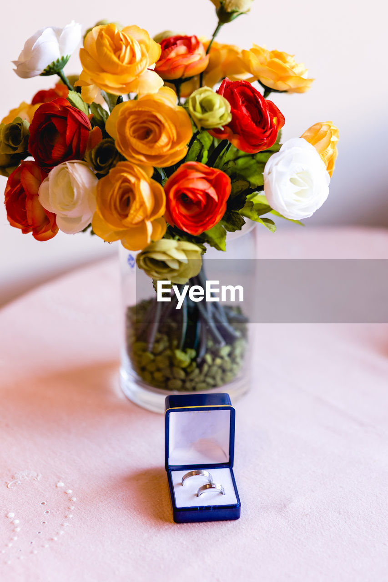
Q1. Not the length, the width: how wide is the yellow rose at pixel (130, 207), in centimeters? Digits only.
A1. 6

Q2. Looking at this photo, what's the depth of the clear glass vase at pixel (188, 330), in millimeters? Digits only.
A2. 774

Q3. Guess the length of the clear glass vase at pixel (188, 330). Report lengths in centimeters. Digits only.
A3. 19

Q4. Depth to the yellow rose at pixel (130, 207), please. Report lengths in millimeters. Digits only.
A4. 621

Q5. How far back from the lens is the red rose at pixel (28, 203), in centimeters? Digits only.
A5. 66

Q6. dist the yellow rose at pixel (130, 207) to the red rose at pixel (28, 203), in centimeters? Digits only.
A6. 9

